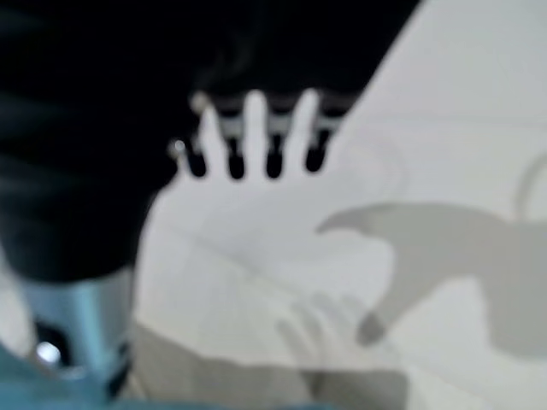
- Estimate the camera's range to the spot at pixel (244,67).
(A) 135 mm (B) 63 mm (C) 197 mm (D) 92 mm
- B
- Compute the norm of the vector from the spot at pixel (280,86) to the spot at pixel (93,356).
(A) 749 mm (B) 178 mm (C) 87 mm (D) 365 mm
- C
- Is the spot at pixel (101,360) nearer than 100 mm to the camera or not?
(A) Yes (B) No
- A
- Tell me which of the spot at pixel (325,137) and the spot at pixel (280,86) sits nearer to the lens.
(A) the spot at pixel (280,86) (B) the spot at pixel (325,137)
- A
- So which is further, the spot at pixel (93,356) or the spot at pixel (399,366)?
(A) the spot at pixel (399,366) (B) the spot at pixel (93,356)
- A
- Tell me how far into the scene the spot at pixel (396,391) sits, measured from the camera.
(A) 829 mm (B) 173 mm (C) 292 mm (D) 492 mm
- B
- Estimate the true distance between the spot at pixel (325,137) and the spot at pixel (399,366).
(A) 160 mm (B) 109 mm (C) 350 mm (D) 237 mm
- A
